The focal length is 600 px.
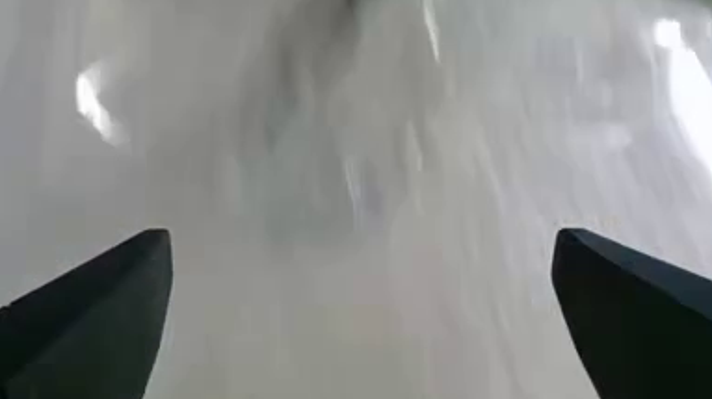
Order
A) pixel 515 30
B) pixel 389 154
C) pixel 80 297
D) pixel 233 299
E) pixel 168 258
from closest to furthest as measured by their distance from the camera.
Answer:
pixel 80 297 < pixel 168 258 < pixel 233 299 < pixel 389 154 < pixel 515 30

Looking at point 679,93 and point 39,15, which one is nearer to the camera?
point 39,15

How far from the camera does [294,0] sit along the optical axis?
24.6 centimetres

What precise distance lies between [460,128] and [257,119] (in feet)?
0.267

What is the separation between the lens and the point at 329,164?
0.222 m

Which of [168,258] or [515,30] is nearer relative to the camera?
[168,258]

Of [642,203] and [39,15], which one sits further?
[642,203]

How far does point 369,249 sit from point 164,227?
70 millimetres

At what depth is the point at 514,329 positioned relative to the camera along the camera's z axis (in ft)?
0.712

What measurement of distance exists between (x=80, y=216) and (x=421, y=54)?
0.484ft

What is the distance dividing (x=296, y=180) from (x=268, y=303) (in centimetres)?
4.5

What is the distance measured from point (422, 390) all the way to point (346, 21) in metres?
0.147

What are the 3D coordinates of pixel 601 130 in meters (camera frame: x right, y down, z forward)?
(0.104, -0.030, 0.263)

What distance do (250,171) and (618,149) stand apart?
157 millimetres

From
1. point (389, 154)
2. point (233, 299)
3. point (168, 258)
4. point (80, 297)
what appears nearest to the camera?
point (80, 297)

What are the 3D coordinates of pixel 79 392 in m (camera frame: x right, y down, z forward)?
(-0.033, 0.023, 0.071)

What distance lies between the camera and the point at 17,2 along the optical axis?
0.697 feet

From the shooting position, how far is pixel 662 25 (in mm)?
300

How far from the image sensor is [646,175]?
0.260m

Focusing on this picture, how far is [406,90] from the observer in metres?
0.244

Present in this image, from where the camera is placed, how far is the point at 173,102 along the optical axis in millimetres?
214

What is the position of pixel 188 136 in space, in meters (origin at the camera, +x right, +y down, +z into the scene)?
(-0.060, -0.023, 0.211)

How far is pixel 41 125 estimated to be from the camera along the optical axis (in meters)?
0.198
